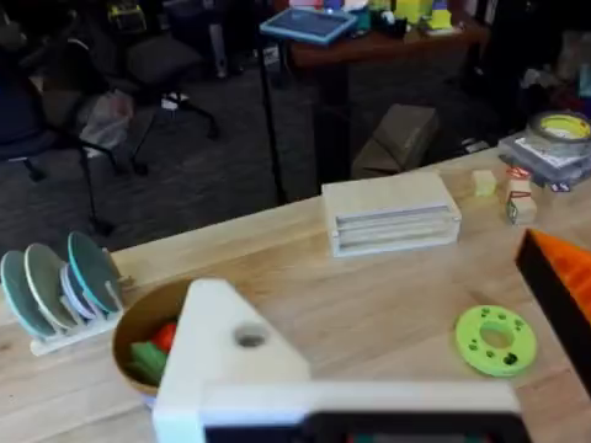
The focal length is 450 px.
I wonder if pixel x=392, y=85 is further away from the camera than pixel x=443, y=197.
[1] Yes
[2] No
-> [1]
I wonder if pixel x=315, y=219 is further away from the camera than pixel x=398, y=52.
[1] Yes
[2] No
-> [2]
I wonder if pixel x=365, y=228 is further away from the camera than pixel x=4, y=83.
[1] Yes
[2] No
-> [2]
what's the real distance pixel x=4, y=83 to pixel x=443, y=197
[1] 607 centimetres
[2] 261 centimetres
[3] 398 centimetres
[4] 171 centimetres
-> [4]
Say the depth of pixel x=44, y=163.
[1] 58 centimetres
[2] 27 centimetres
[3] 263 centimetres
[4] 124 centimetres
-> [3]
